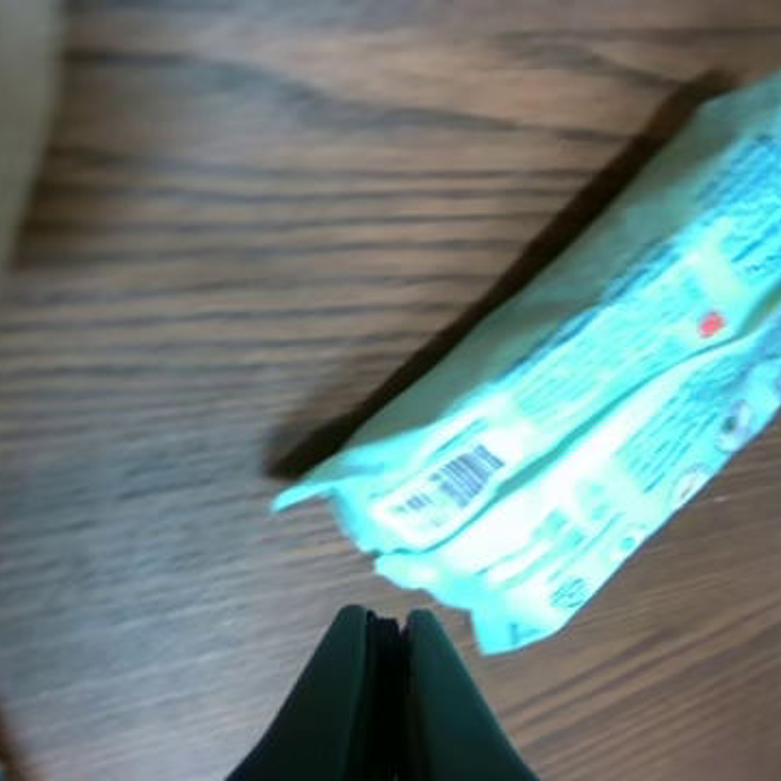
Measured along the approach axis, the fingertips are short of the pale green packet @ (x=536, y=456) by 5 cm.
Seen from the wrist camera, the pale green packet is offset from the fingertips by 3 cm right.
